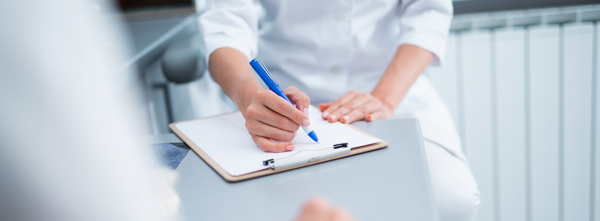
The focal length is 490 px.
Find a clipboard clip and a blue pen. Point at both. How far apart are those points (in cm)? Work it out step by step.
Clipboard clip: pixel (308, 158), depth ≈ 57.5 cm
Blue pen: pixel (276, 89), depth ≈ 63.8 cm
Gap across the image ≈ 9.2 cm
Depth gap = 63.8 − 57.5 = 6.3 cm
Distance = √(gap across the image² + depth gap²) = √(9.2² + 6.3²) = 11.2 cm
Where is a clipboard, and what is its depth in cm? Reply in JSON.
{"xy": [271, 170], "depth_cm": 56.1}
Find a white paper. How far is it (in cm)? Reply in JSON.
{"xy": [248, 152], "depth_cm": 62.5}
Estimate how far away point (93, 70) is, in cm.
35.3
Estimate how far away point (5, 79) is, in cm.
31.8
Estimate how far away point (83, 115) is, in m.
0.347
